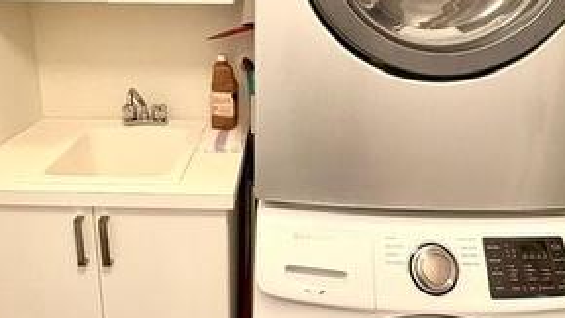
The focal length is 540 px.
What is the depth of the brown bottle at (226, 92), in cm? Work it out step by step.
Endpoints: (224, 55), (224, 130)
Real span ≈ 24.7 cm
Span in pixels = 130 - 55 = 75 px
Distance from the camera = focal length · real span / span in pixels = 540 · 24.7 / 75 = 177.8 cm
